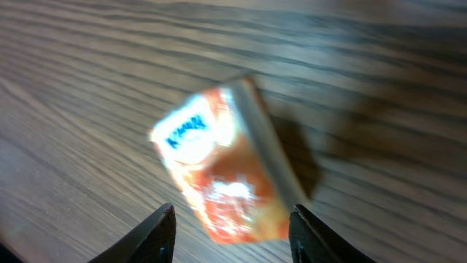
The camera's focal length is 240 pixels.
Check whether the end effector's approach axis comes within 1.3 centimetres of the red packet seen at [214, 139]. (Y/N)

N.

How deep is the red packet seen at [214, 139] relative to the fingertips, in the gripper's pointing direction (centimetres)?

1.5 centimetres.

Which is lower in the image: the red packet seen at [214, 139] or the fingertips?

The fingertips.

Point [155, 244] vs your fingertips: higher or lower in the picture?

Lower.

